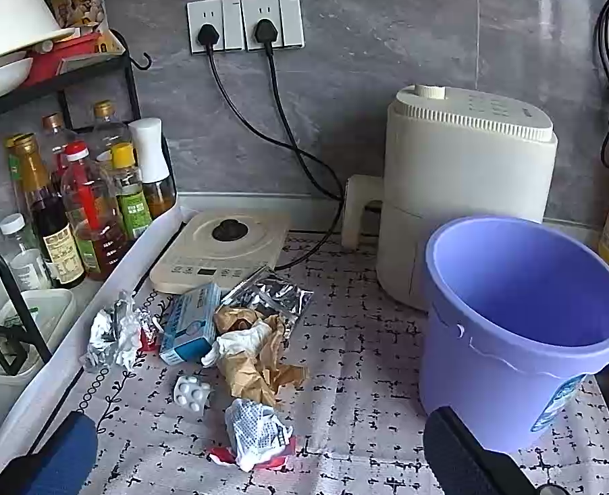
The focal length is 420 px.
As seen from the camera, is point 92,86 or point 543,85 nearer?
point 543,85

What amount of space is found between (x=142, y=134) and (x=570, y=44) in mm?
688

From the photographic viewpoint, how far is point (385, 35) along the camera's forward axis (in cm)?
54.7

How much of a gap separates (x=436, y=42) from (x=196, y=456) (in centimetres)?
61.4

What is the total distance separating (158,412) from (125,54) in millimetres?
544

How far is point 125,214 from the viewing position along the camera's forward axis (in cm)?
62.4

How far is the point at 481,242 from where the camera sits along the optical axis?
1.296 feet

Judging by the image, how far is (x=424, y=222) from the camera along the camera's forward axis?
1.478ft

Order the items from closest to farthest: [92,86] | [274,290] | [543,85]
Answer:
[274,290]
[543,85]
[92,86]

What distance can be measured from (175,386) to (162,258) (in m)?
0.229

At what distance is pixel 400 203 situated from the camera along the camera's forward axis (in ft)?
1.523

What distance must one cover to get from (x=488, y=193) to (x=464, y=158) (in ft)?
0.150

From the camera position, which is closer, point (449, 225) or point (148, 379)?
point (449, 225)

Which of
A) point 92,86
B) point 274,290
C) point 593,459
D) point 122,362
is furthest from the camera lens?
point 92,86

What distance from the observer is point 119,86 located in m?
0.633

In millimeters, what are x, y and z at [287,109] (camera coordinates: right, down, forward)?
(-23, -218, 632)

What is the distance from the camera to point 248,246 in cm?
61.3

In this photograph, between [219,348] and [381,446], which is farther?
[219,348]

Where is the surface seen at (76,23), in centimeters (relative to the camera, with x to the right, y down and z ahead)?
(-36.3, -38.9, 54.6)

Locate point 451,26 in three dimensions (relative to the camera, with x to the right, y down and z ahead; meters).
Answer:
(0.221, -0.326, 0.521)

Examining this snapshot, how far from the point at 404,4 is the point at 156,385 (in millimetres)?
604

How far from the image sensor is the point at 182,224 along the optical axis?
2.392 ft

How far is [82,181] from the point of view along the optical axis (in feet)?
1.709
